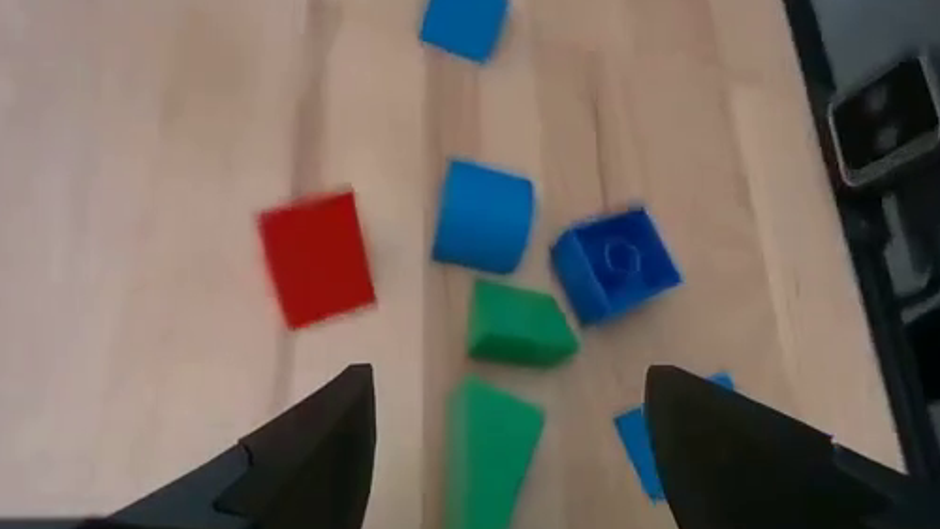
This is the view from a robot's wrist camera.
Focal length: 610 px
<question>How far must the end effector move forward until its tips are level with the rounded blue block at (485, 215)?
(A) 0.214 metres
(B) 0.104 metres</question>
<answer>(B)</answer>
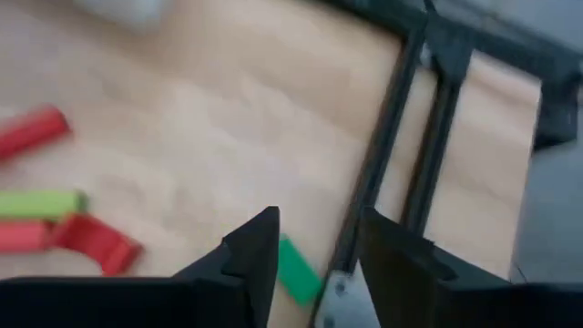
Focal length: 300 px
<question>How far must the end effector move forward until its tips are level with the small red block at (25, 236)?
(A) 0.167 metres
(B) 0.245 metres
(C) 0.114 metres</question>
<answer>(C)</answer>
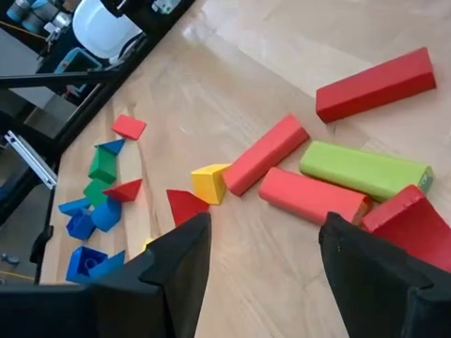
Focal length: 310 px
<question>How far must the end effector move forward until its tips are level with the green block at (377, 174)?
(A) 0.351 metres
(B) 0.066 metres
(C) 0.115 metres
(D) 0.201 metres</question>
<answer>(B)</answer>
